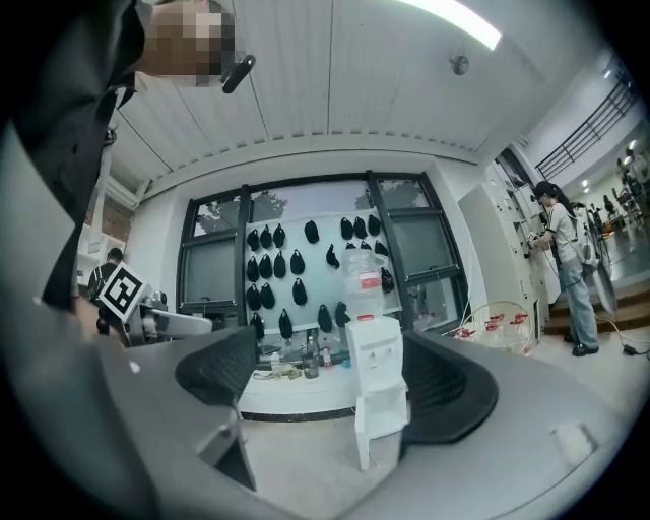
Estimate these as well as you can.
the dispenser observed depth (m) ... 0.79
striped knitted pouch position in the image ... Not in frame.
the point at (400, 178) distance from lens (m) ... 2.06
